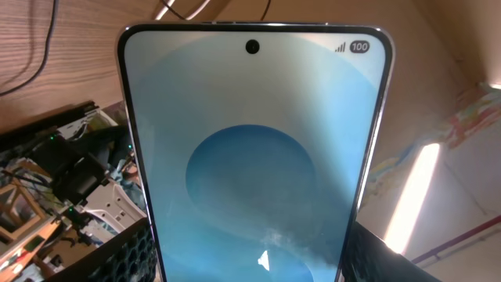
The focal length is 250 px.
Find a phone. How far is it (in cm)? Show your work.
Location: (254, 96)
Endpoints: (135, 152), (371, 152)
Span in pixels = 371 - 135 = 236 px
True span ≈ 7.2 cm
Depth = focal length × true span / span in pixels = 250 × 7.2 / 236 = 7.6 cm
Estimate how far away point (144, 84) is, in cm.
7.0
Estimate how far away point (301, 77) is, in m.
0.069
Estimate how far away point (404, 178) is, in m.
2.527
